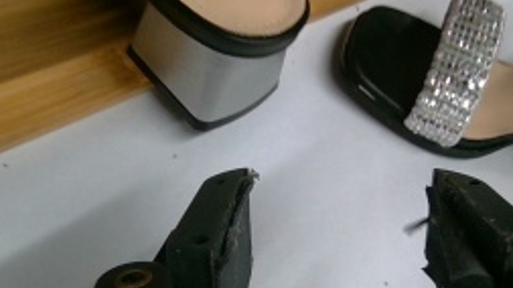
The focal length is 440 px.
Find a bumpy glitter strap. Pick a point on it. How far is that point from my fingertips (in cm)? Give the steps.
Where the fingertips would meet: pixel (341, 212), depth ≈ 11.4 cm
Bumpy glitter strap: pixel (449, 96), depth ≈ 22.3 cm
Ahead = object depth - fingertip depth = 22.3 - 11.4 = 10.9 cm
Right of the fingertips ≈ 6.4 cm
Down from the fingertips ≈ -5.1 cm
Distance = √(ahead² + right² + down²) = √(10.9² + 6.4² + (-5.1)²) = 13.6 cm
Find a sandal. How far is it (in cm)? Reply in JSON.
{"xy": [224, 17], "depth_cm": 14.6}
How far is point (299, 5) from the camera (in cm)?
16.2
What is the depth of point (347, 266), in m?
0.20
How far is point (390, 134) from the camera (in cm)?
24.4
